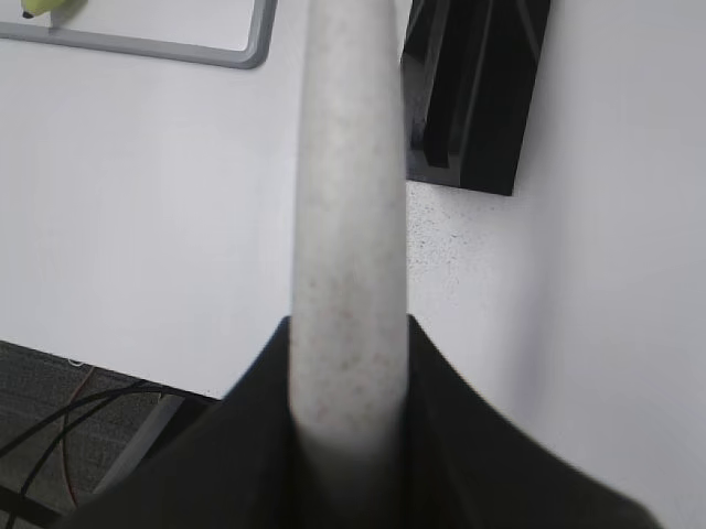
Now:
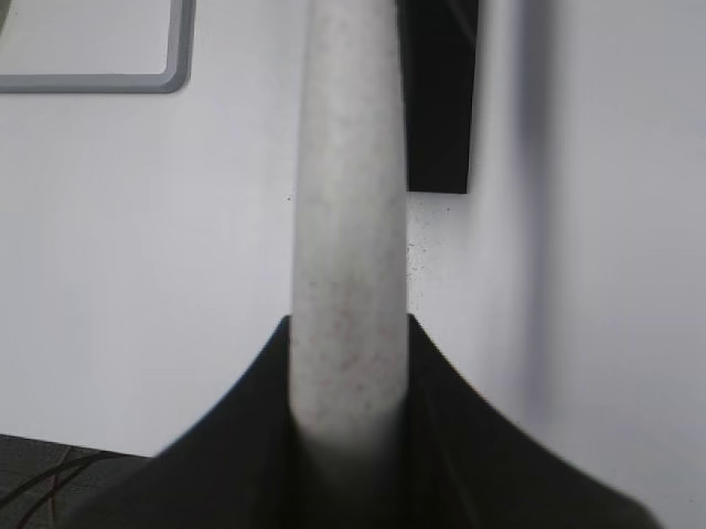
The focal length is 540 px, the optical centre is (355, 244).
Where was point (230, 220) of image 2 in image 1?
[290, 194]
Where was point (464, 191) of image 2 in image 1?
[510, 193]
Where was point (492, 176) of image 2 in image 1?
[537, 182]
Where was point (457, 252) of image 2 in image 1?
[495, 248]
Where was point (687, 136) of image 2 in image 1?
out of view
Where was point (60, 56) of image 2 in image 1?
[148, 23]
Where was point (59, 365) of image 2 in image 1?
[123, 305]
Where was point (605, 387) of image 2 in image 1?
[613, 383]
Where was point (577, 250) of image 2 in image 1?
[606, 259]
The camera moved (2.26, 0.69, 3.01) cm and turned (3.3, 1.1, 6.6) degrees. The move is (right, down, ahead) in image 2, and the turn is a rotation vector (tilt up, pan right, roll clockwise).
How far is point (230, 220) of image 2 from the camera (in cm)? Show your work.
Same point in image 1: (290, 194)
Lens distortion: small
With the camera's turn undone = (290, 194) rotated by (-3.3, -1.1, -6.6) degrees = (276, 233)
Shift in x = 276 - 230 = 46 px
Pixels from centre = 276 - 355 = -79 px
Depth = (focal length * move right - pixels from centre * move ahead) / shift = (540 * 2.26 - (-79) * 3.01) / 46 = (1220.4 - (-237.79)) / 46 = 1458.19 / 46 = 31.7 cm
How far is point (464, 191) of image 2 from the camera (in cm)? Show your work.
Same point in image 1: (510, 193)
Lens distortion: small
With the camera's turn undone = (510, 193) rotated by (-3.3, -1.1, -6.6) degrees = (493, 208)
Shift in x = 493 - 464 = 29 px
Pixels from centre = 493 - 355 = 138 px
Depth = (focal length * move right - pixels from centre * move ahead) / shift = (540 * 2.26 - 138 * 3.01) / 29 = (1220.4 - 415.38) / 29 = 805.02 / 29 = 27.8 cm
